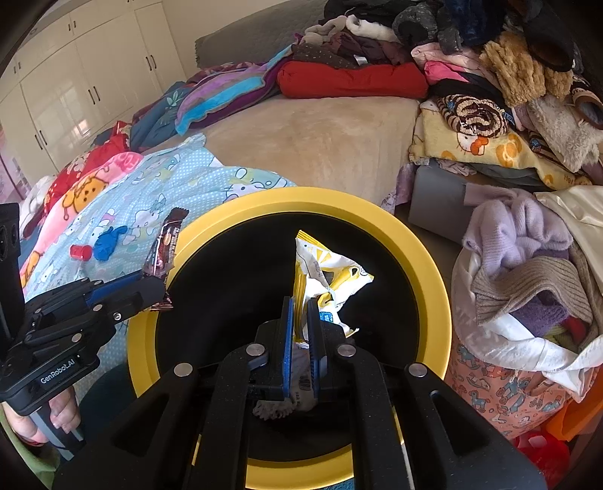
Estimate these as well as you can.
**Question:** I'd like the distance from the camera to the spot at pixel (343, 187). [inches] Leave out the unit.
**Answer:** 17.2

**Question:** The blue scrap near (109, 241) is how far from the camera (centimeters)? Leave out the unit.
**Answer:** 30.5

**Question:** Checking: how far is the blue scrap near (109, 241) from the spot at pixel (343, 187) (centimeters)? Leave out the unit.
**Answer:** 45.2

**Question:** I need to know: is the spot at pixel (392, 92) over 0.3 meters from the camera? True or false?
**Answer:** true

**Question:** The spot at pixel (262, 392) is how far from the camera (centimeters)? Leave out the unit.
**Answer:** 6.4

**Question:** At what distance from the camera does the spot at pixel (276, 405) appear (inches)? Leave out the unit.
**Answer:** 9.5

